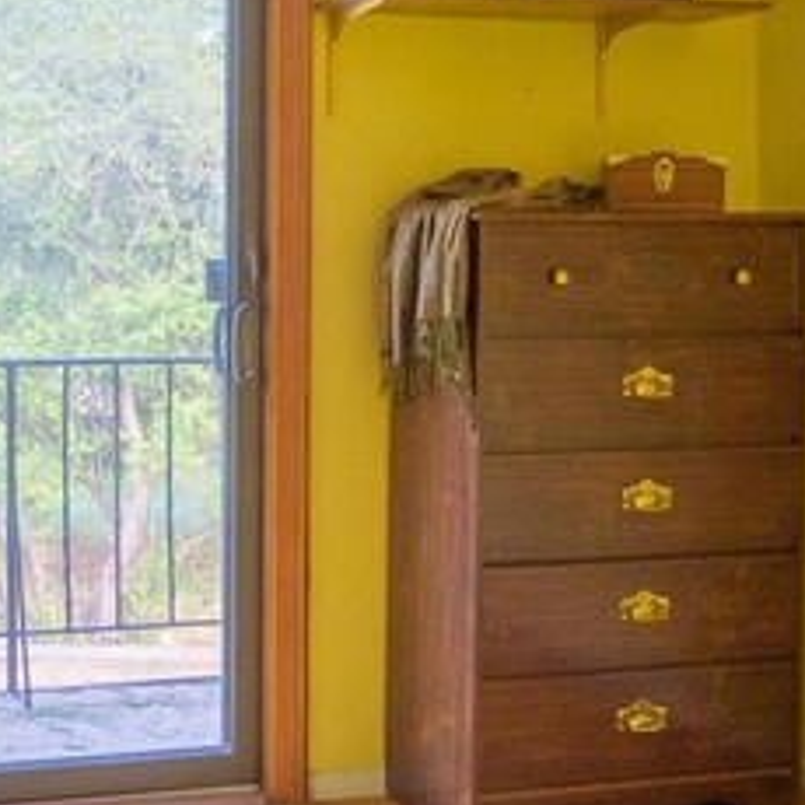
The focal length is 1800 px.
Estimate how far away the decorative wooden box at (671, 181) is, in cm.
339.3
